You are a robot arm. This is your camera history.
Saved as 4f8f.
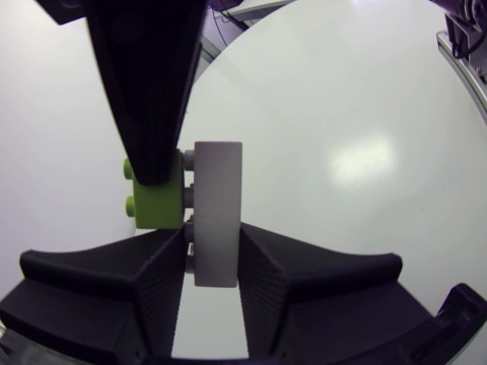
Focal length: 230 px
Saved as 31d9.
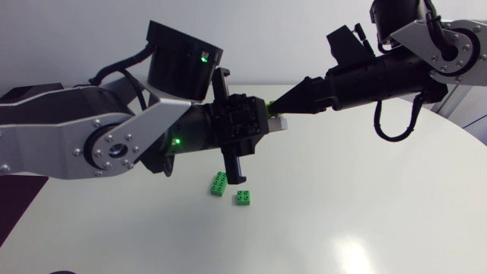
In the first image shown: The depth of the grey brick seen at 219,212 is 0.10 m.
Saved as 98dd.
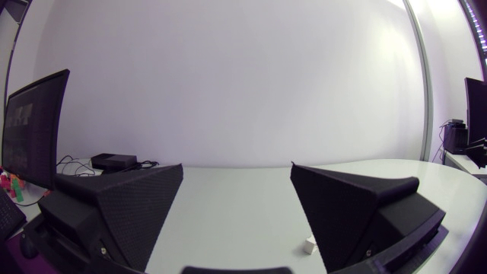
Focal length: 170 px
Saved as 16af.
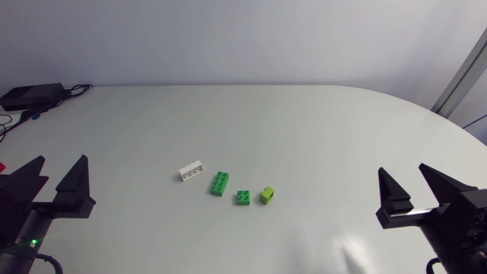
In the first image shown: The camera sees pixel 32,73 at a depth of 0.43 m.
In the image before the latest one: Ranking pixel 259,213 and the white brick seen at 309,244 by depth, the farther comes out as pixel 259,213.
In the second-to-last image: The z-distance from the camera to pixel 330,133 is 0.76 m.
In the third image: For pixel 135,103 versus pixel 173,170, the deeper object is pixel 135,103.
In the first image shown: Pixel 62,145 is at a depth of 0.51 m.
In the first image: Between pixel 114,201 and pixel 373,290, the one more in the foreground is pixel 373,290.
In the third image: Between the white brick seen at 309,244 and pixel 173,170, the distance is 0.30 m.
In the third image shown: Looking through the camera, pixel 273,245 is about 0.28 m away.
